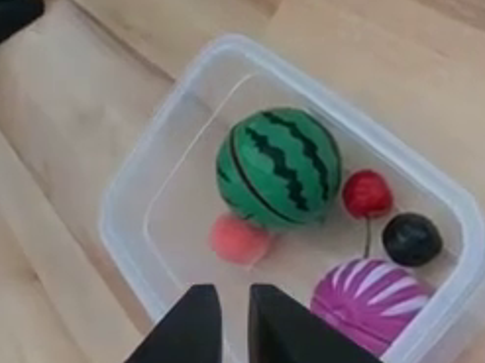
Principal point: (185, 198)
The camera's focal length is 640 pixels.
Query: Assuming the axes x right, y forward, z up, what is the location of the small pink ball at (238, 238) in millimeters relative to the camera?
Result: (29, 338, -19)
Query: Provide the 3D position vector of the striped green toy watermelon in the camera's frame, axes x right, y forward, z up, in millimeters.
Result: (43, 292, 17)
